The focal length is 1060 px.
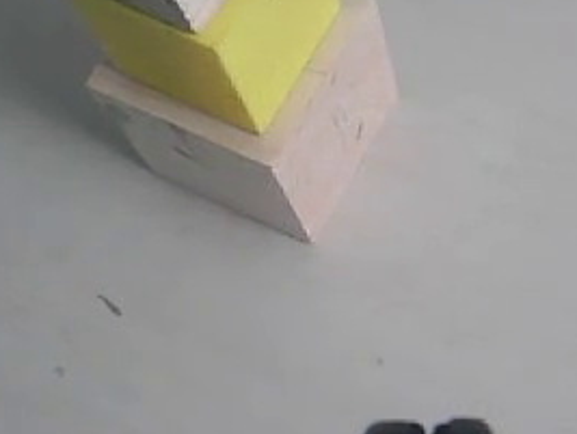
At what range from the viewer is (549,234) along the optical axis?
422 millimetres

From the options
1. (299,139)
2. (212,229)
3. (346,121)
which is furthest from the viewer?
(212,229)

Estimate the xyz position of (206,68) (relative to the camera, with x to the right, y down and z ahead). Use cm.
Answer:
(-2.6, -4.8, 34.5)

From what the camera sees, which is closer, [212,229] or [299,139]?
[299,139]

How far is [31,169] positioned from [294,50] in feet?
0.55

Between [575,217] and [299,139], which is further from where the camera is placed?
[575,217]

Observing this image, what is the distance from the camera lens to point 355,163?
0.45 metres

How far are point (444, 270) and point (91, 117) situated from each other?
0.580ft

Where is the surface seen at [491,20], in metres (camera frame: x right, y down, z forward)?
(0.090, -0.088, 0.467)

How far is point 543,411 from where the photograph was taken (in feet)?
1.30

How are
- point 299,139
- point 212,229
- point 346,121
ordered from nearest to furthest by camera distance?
point 299,139 → point 346,121 → point 212,229

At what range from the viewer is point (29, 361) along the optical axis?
1.485ft

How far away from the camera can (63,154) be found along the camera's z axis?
488mm

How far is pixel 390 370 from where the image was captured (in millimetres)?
416

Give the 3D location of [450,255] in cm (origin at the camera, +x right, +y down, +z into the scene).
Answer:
(6.6, 1.6, 42.8)

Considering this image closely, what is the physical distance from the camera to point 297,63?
0.38 metres

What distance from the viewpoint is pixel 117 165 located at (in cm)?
48.0

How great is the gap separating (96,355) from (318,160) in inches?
4.87

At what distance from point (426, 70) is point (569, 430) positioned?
0.553ft

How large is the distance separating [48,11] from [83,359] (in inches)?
6.83

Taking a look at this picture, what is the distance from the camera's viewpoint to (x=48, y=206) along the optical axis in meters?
0.48

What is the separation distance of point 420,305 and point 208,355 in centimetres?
8.7
